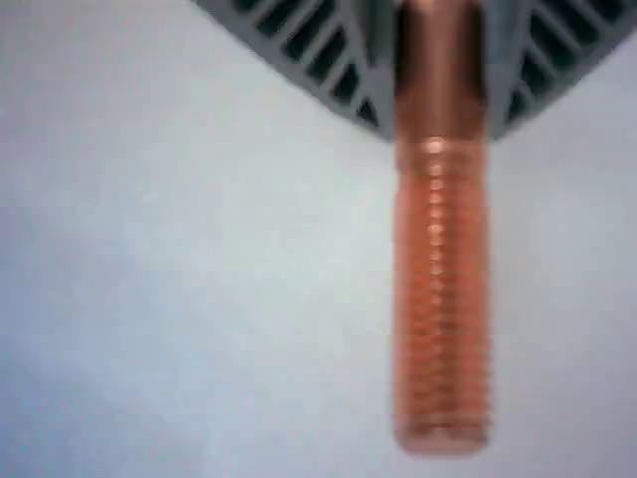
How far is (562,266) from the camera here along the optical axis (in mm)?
147

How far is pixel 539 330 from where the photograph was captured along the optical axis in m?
0.16

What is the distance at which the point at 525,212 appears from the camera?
144 mm

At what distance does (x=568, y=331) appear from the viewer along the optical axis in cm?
15.5

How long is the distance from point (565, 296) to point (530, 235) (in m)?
0.03

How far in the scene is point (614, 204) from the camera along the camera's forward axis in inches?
5.38

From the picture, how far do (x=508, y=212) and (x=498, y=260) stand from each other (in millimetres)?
17

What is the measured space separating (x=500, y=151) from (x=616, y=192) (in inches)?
1.42

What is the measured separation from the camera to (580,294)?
0.489ft

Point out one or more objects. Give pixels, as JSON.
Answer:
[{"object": "copper bolt", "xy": [438, 299]}]

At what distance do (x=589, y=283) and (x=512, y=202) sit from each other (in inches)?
1.46

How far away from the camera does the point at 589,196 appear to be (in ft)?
0.45

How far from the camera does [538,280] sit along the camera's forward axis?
0.495 ft

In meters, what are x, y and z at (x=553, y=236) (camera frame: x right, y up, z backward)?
(0.076, 0.001, -0.145)

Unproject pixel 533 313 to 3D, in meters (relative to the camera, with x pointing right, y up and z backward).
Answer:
(0.074, -0.026, -0.156)
